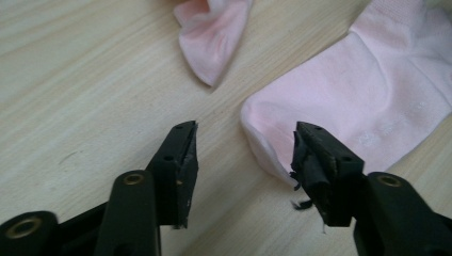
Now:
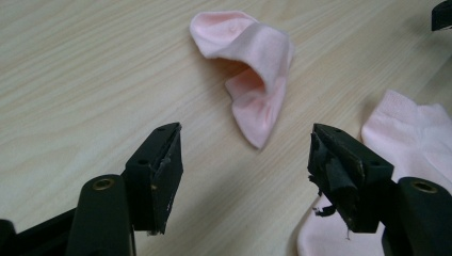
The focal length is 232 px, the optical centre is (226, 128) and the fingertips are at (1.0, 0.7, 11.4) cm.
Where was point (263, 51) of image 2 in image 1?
out of view
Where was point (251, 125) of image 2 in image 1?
[199, 57]
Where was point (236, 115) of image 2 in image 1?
[182, 47]
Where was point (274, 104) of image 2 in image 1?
[230, 32]
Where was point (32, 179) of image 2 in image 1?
out of view
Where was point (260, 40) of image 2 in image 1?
out of view
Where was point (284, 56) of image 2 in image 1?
out of view
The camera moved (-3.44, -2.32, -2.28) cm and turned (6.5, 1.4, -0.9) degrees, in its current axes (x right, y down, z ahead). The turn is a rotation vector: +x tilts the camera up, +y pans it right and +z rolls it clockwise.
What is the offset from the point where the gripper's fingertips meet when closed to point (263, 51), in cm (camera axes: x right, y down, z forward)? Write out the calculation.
Same point in image 1: out of view, so can't triangulate
Estimated depth ≈ 13.7 cm
Right of the camera = (x - centre x) × depth / focal length = (263 - 226) × 13.7 / 232 = 2.2 cm
Down from the camera = (y - centre y) × depth / focal length = (51 - 128) × 13.7 / 232 = -4.5 cm
From the fingertips = (right, down, depth) - fingertips = (2.2, -4.5, 13.7) - (1.0, 0.7, 11.4) = (1.2, -5.2, 2.3) cm
Between the fingers? no
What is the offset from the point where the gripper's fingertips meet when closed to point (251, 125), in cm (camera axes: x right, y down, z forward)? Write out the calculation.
Same point in image 1: (199, 57)
Lens distortion: small
Corrected for the turn = (199, 57) rotated by (-6.5, -1.4, 0.9) degrees = (195, 84)
Disparity in x = 195 - 251 = -56 px
Pixels from centre = 195 - 226 = -31 px
Depth = (focal length × move right - pixels from centre × move ahead) / disparity = (232 × (-3.44) - (-31) × (-2.28)) / (-56) = (-798.08 - 70.68) / (-56) = -868.76 / (-56) = 15.5 cm
Right of the camera = (x - centre x) × depth / focal length = (251 - 226) × 15.5 / 232 = 1.7 cm
Down from the camera = (y - centre y) × depth / focal length = (125 - 128) × 15.5 / 232 = -0.2 cm
From the fingertips = (right, down, depth) - fingertips = (1.7, -0.2, 15.5) - (1.0, 0.7, 11.4) = (0.7, -0.9, 4.1) cm
Between the fingers? no
